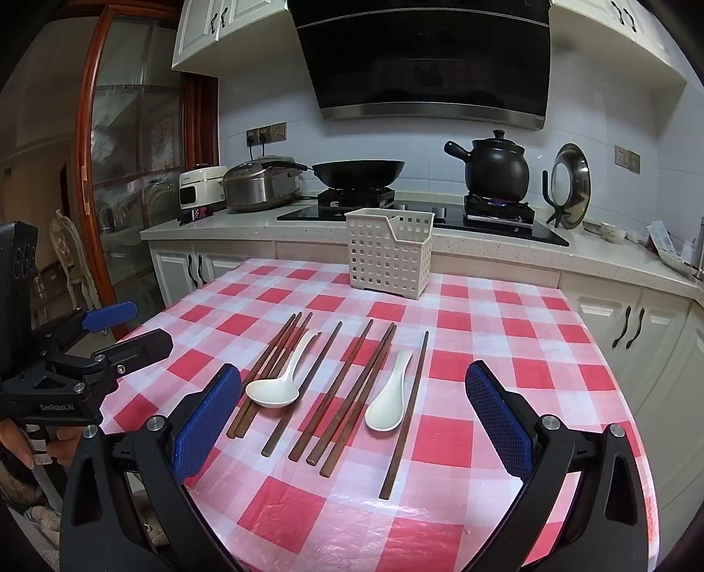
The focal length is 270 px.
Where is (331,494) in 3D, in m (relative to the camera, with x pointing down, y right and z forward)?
(0.166, -0.019, 0.177)

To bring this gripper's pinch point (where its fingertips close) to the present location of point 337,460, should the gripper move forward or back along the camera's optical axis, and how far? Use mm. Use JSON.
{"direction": "forward", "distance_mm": 77}

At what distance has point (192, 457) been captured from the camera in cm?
6.1

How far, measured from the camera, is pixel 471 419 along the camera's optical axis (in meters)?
0.238

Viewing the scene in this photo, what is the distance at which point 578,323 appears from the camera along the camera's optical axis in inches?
14.65

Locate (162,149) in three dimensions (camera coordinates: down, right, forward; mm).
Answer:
(-785, -1058, 1072)

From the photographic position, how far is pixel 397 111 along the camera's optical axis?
88.0cm

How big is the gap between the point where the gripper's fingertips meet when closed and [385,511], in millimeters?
142

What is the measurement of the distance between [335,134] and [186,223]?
29.30 inches

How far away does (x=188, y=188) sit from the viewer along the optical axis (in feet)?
3.364

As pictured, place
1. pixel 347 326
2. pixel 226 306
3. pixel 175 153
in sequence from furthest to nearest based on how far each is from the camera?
pixel 175 153 → pixel 226 306 → pixel 347 326

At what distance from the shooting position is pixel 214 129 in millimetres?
1216

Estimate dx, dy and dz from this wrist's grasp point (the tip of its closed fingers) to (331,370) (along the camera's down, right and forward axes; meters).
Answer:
(0.060, -0.029, 0.193)

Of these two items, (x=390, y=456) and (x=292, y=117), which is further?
(x=292, y=117)

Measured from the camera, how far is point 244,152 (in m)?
1.255

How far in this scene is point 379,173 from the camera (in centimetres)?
75.2

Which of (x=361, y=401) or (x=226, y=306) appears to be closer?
(x=361, y=401)

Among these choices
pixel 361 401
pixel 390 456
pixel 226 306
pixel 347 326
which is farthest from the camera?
pixel 226 306

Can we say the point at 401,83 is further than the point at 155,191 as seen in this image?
No

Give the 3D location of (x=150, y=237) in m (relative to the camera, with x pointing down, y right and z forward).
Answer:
(-0.234, -0.884, 0.920)

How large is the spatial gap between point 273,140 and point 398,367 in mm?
1297

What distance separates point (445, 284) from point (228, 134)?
1.438 metres

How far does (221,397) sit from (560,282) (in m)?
0.673

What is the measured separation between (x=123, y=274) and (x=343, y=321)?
1344 millimetres

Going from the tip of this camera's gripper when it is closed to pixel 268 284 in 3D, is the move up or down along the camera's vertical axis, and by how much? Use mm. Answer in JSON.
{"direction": "up", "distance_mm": 51}

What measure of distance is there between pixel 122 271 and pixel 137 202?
1.203 ft

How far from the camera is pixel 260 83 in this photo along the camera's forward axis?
1.053 meters
